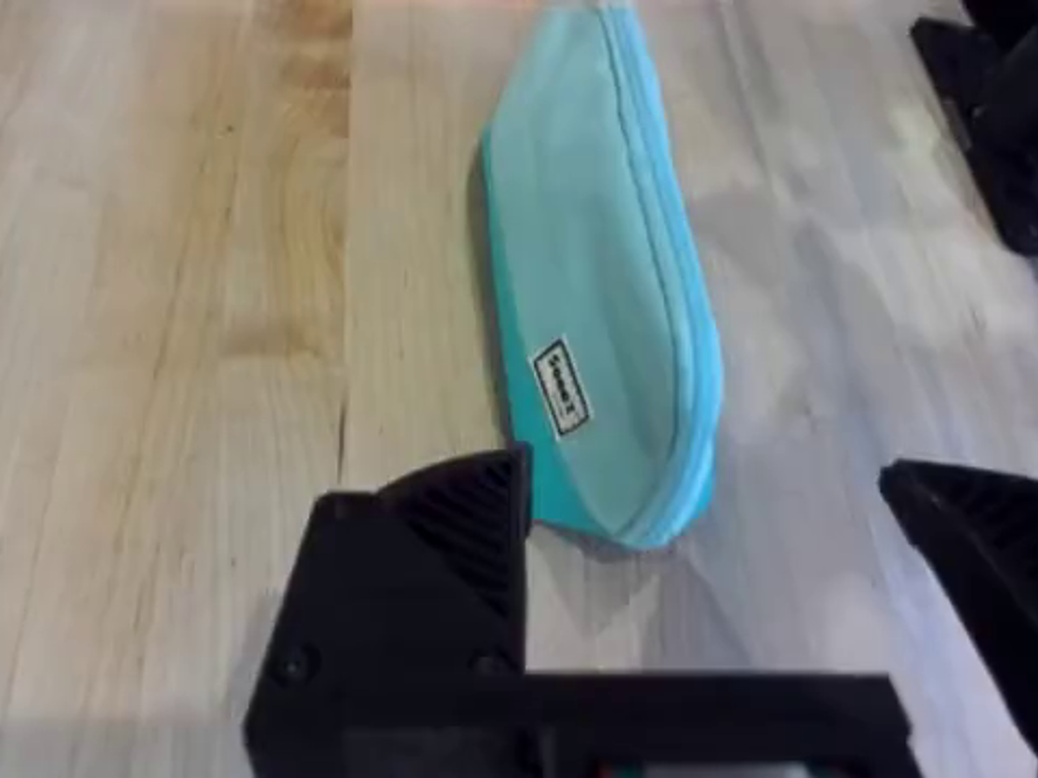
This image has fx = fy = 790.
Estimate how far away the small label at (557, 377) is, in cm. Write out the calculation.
Actual size ≈ 3.2 cm
Edges: (547, 347), (576, 429)
Size in the image = √((576 − 547)² + (429 − 347)²) = 87 px
Distance = focal length × actual size ÷ size in the image = 790 × 3.2 ÷ 87 = 29.1 cm
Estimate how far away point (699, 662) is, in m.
0.294
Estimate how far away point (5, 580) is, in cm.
24.1
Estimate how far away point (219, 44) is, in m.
0.363
